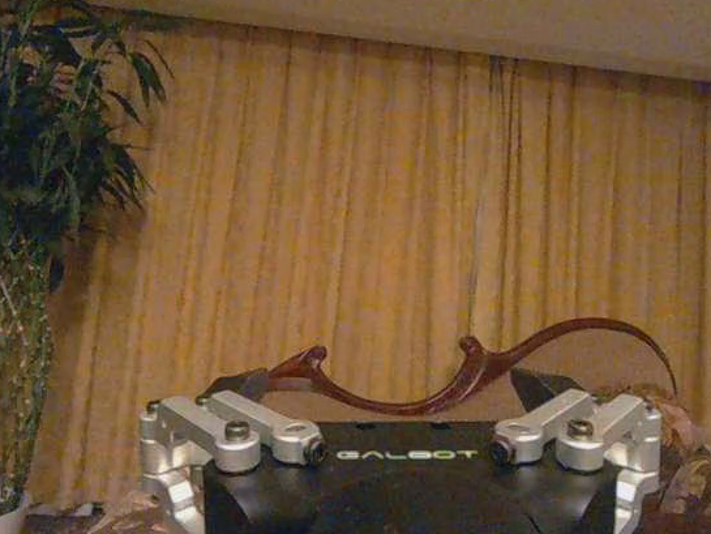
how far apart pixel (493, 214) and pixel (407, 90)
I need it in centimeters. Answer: about 73.0 cm
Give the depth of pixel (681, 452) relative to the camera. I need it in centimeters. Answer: about 156.2 cm
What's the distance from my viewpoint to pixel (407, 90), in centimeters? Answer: about 246.8 cm
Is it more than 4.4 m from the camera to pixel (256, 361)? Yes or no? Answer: no
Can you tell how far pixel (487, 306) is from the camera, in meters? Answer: about 2.405 m
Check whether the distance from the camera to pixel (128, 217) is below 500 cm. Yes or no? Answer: yes
